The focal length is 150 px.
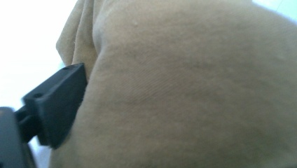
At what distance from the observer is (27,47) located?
0.116 meters

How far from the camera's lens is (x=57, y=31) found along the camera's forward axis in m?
0.127

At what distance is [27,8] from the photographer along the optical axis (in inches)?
4.85

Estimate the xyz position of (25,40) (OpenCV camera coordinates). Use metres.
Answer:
(-0.096, -0.034, 0.117)

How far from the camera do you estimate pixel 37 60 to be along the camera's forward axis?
0.116 m

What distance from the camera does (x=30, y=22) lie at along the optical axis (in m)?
0.122

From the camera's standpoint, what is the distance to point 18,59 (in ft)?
0.369

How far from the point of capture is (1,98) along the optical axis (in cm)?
10.3

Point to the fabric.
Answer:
(189,91)

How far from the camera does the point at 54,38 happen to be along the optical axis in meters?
0.122
